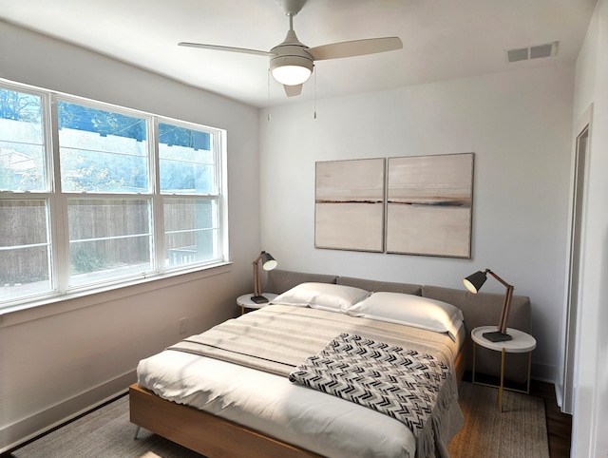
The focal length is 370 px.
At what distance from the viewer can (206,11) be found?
2031 millimetres

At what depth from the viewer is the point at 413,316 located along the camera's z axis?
2859 mm

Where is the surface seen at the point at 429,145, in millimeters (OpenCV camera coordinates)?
(1138, -751, 3346)

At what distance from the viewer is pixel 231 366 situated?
2199 millimetres

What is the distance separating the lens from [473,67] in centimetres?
290

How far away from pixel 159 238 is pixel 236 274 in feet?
3.44

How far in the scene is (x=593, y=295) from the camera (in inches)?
66.9

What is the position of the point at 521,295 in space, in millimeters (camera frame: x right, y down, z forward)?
(1771, 546, 3020)

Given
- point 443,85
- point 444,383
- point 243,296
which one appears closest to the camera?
point 444,383

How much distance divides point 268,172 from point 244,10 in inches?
91.1

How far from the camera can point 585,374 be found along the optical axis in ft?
5.80

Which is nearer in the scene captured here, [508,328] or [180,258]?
[508,328]

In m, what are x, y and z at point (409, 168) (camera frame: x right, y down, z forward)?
(0.98, -0.56, 3.43)

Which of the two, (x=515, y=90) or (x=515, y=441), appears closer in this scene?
(x=515, y=441)

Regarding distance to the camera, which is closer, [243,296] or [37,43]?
[37,43]

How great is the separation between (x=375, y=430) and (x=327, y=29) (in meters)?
2.20

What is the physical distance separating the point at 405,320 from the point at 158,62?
274 cm

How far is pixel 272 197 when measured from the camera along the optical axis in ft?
14.0

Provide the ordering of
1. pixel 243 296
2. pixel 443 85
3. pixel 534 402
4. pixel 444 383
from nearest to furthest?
pixel 444 383, pixel 534 402, pixel 443 85, pixel 243 296

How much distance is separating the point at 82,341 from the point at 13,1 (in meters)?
2.10

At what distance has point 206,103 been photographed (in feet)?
11.7

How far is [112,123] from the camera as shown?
2895 millimetres

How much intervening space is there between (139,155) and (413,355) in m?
2.61
